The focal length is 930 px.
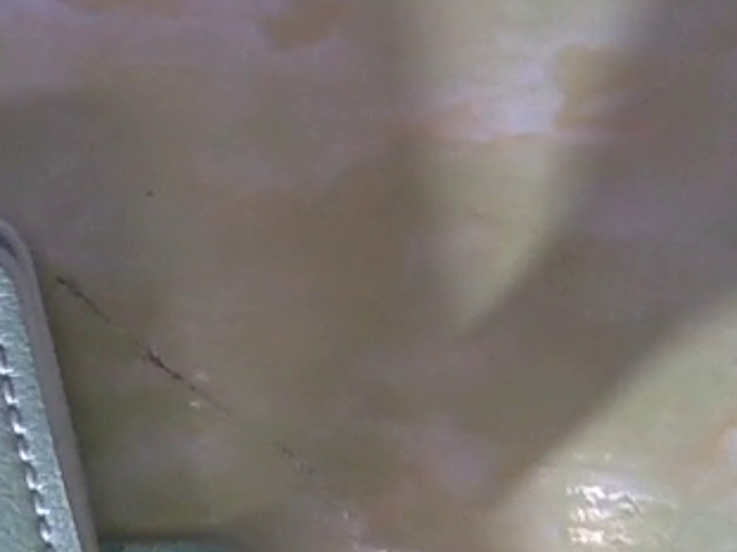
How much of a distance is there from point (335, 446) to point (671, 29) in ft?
0.181

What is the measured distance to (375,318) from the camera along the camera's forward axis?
10.0 centimetres

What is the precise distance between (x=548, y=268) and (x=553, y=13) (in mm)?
25

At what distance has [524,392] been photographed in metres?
0.101

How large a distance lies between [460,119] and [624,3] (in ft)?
0.060

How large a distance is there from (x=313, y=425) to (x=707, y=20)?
57 millimetres

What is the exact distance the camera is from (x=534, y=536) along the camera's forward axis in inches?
4.18

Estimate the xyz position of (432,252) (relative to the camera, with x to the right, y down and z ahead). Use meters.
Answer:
(0.006, -0.002, 0.097)

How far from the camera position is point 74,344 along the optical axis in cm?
10.3

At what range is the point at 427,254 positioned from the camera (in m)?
0.097

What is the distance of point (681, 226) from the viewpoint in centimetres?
9.5

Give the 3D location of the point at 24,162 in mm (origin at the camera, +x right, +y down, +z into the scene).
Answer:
(-37, -12, 97)

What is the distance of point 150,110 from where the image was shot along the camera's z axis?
0.311ft

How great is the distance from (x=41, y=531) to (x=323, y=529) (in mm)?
33

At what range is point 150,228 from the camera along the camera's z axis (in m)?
0.098

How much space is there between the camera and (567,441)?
0.103 metres

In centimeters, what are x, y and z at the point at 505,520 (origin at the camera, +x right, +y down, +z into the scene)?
(1.5, 2.8, 10.6)
